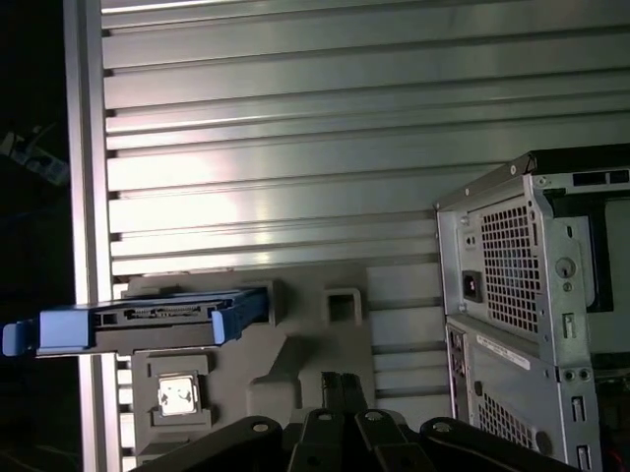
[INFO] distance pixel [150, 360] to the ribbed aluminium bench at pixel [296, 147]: 23.2 centimeters.
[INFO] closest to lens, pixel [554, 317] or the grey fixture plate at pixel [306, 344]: Pixel [554, 317].
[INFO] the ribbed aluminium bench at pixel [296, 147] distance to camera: 36.2 centimeters.
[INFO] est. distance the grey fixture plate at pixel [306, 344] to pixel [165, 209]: 18.0 centimeters.
